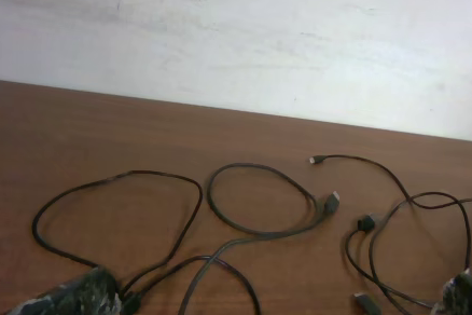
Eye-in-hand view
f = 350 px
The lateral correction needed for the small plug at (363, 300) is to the right.
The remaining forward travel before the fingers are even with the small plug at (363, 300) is 15.4 centimeters.
